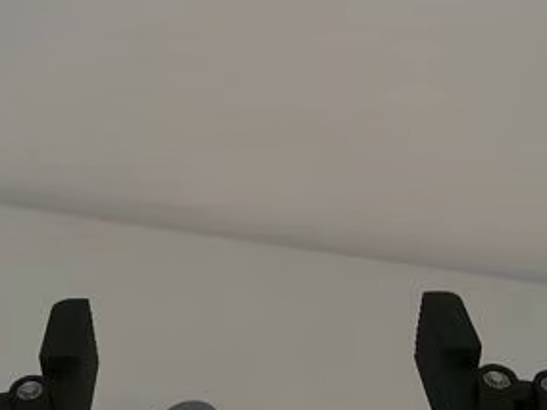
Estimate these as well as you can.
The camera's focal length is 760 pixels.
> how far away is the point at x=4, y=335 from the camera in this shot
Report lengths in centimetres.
35.0
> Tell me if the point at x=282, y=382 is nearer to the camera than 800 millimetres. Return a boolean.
True
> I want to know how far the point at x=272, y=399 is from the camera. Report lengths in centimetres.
32.9
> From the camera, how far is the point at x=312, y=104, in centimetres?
41.3
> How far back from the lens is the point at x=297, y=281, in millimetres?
403
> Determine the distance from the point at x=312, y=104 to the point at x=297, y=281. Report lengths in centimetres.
9.6
